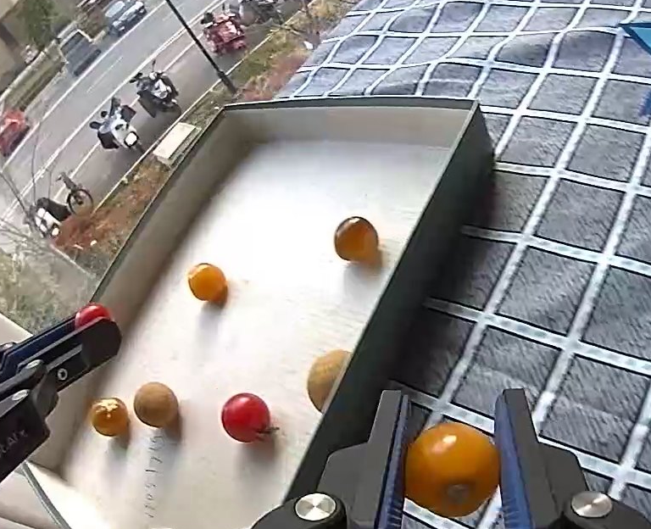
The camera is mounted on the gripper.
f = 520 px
Q: how far is the point at [490, 510] from the point at [326, 153] in real life
A: 0.240 m.
Q: which one closer to camera, the point at [227, 158] or the point at [326, 153]?
A: The point at [326, 153].
Q: Please estimate how far the point at [354, 376] lies from the point at [224, 255].
A: 0.156 m.
Q: how far away is the point at [224, 255] from the camera in this shot
A: 0.328 m.
Q: how about the point at [490, 510], is it farther than 0.4 m from the camera
A: No.
Q: Give me the range from the camera to the point at [66, 520].
A: 0.237 m.
Q: Camera distance of the point at [354, 376]?
A: 0.200 m.
Q: Find the distance between the point at [66, 520] and the point at [548, 473].
A: 0.263 m.
